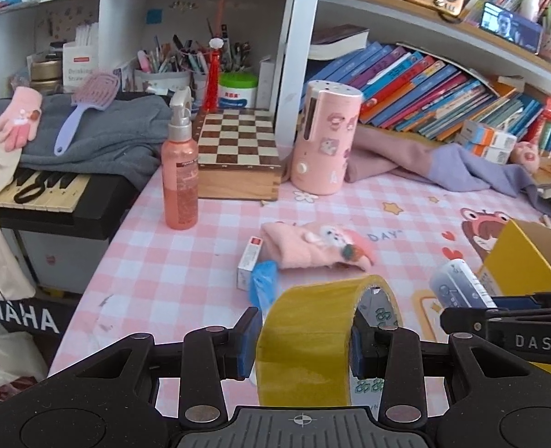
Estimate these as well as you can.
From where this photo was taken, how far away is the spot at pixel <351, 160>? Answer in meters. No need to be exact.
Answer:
0.58 m
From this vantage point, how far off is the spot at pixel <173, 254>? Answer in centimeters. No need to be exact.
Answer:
38 cm
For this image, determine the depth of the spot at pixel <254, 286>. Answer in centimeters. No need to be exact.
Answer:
32 cm
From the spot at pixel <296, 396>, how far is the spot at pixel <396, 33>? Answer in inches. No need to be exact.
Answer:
34 in
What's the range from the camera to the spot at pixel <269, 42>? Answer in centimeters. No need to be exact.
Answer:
77 cm
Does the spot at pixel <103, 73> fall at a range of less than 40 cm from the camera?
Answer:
no
